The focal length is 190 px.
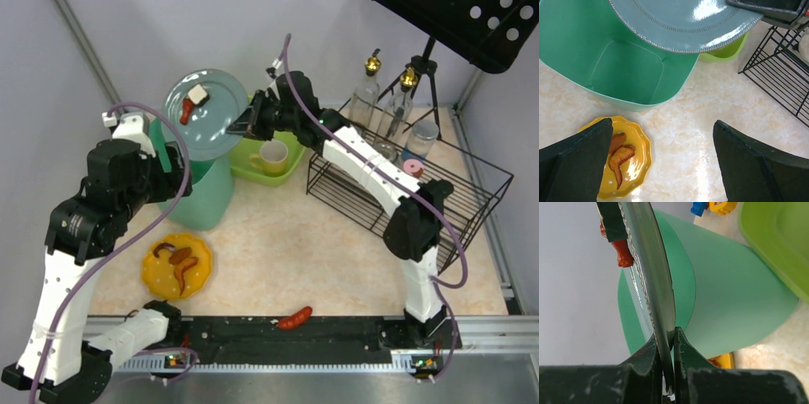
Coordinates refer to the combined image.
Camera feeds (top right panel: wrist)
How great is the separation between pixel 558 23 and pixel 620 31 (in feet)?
0.727

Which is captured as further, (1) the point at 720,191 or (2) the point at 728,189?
(1) the point at 720,191

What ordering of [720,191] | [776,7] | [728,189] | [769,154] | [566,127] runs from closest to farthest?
[769,154] < [728,189] < [776,7] < [566,127] < [720,191]

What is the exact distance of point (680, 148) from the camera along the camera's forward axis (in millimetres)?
495

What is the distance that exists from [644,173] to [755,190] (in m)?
0.402

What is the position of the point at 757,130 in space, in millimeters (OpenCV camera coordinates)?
(241, 85, 555)

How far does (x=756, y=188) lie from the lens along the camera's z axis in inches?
3.24

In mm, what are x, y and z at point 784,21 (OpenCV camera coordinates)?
(132, -95, 230)

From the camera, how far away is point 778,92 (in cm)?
58.8

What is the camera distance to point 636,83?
49.1 centimetres

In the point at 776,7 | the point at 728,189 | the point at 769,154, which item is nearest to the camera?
the point at 769,154

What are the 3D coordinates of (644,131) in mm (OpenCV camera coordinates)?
(-77, 79, 479)

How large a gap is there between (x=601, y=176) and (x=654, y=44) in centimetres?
17.0

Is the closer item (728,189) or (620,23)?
(728,189)

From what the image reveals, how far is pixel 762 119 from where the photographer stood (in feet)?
1.848

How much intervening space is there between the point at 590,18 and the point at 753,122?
0.498m

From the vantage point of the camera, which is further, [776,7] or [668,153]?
[668,153]

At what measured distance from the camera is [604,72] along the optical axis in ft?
1.563

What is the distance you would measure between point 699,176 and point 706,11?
407 millimetres

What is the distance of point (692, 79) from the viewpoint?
1.742 feet

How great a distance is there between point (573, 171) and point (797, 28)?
0.280m

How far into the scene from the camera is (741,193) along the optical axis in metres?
0.098

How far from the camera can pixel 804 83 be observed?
0.613 m
